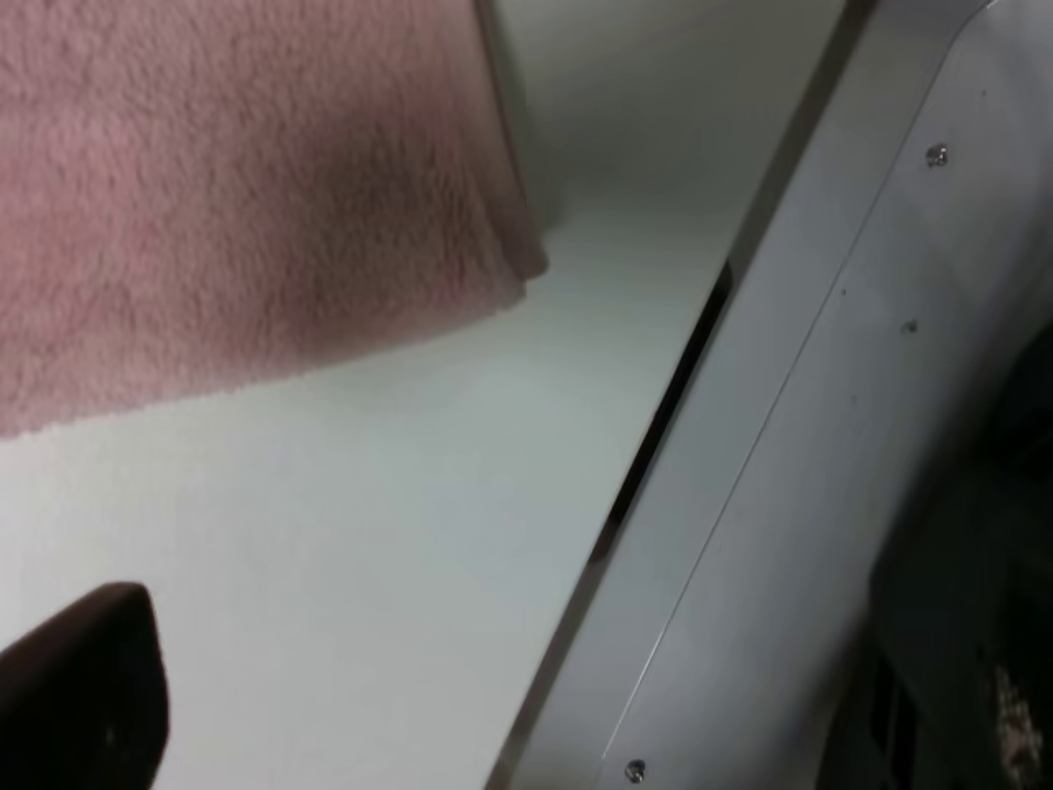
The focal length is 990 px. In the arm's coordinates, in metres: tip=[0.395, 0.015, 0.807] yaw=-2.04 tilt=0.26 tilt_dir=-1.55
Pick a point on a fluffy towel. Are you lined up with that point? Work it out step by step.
Fluffy towel: pixel (254, 190)
Spot straight below the gripper: (451, 427)
Error right in the picture ≈ -0.035 m
Error up in the picture ≈ 0.049 m
Picture right, in the arm's axes = (cos(yaw), sin(yaw)) = (cos(-2.04), sin(-2.04)) = (-0.452, -0.892)
Picture up, in the arm's axes = (-sin(yaw), cos(yaw)) = (0.892, -0.452)
Move = error right * picture right + error up * picture up = -0.035 * (-0.452, -0.892) + 0.049 * (0.892, -0.452) = (0.060, 0.009) m
Goal = tip + move = (0.395, 0.015) + (0.060, 0.009) = (0.455, 0.024) m
Distance to move = sqrt(0.060^2 + 0.009^2) = 0.061 m
Lined up (within 0.02 m)? 0.061 >= 0.02, so no
